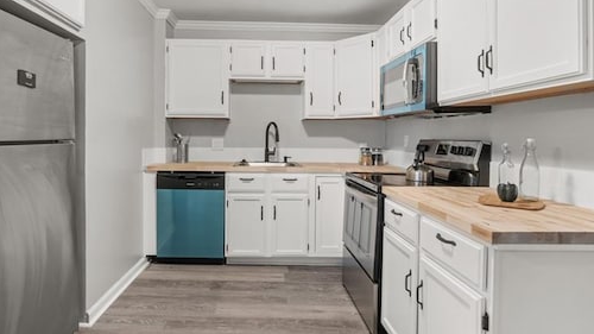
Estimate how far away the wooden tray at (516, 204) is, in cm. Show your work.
Edge pixels: (478, 198), (545, 207)
True span ≈ 28.3 cm
Span in pixels = √((545 − 478)² + (207 − 198)²) = 68 px
Focal length ≈ 360 px
Distance from the camera = focal length × true span ÷ span in pixels = 360 × 28.3 ÷ 68 = 149.8 cm
